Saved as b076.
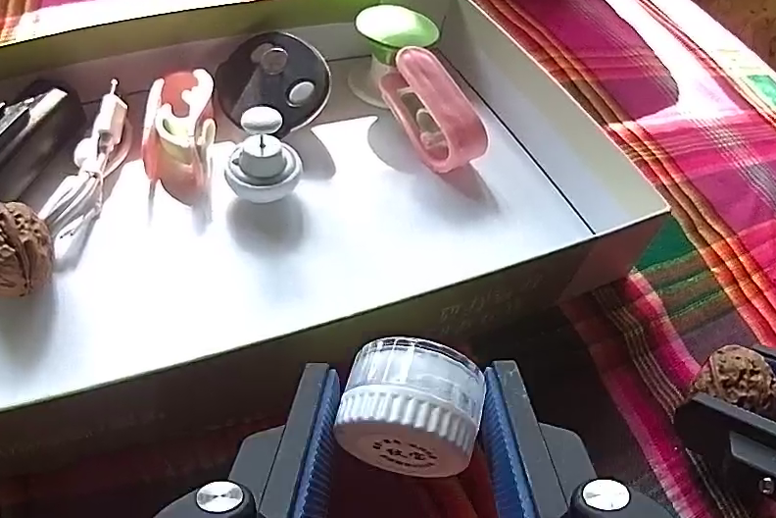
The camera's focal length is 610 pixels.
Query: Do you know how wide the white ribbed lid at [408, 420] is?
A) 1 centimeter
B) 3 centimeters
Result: B
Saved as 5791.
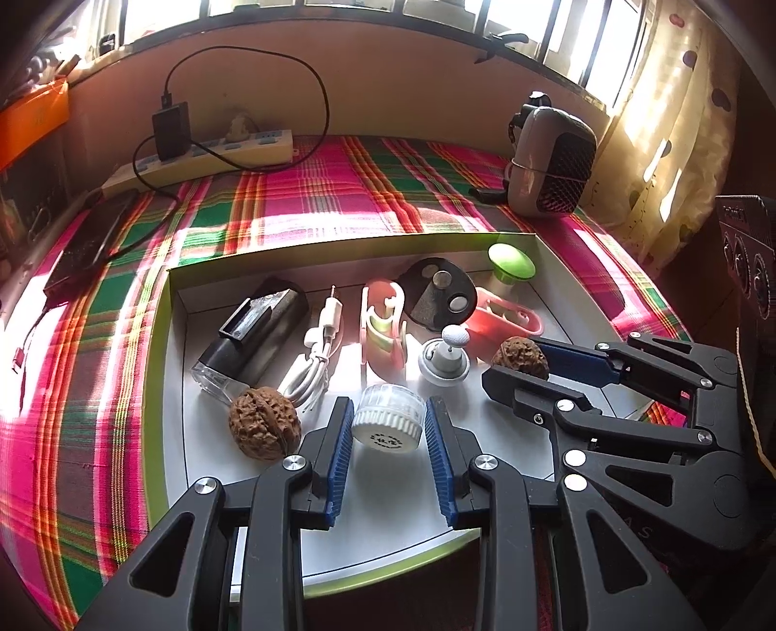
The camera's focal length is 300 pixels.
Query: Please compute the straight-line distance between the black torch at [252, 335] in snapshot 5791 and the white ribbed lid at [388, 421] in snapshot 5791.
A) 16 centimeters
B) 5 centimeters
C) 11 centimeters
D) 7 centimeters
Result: D
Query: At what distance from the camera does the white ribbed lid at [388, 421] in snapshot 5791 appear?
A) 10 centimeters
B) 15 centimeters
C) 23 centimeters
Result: A
